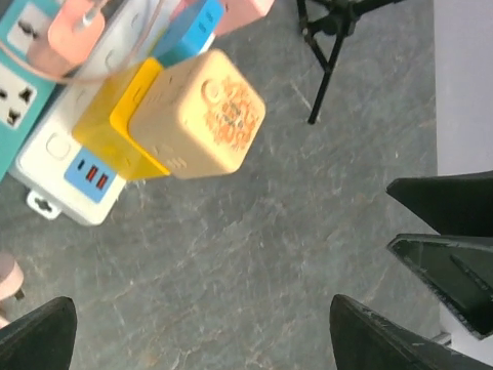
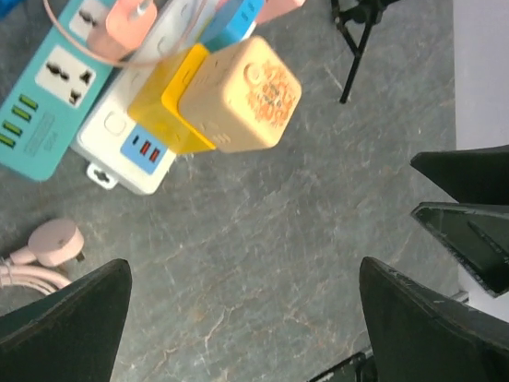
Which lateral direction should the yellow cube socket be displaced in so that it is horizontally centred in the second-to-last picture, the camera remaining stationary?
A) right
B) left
A
